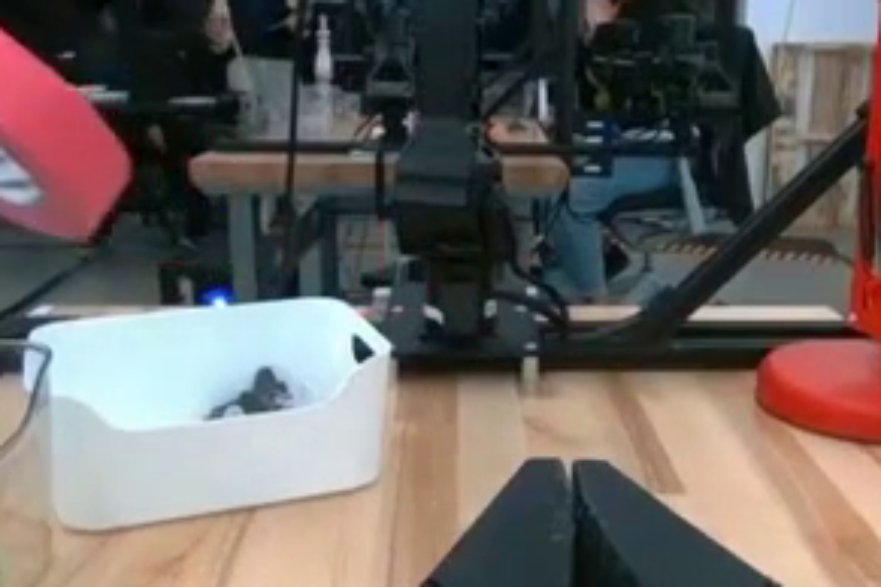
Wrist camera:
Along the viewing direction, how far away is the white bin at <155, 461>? 513 millimetres
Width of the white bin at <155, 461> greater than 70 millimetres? yep
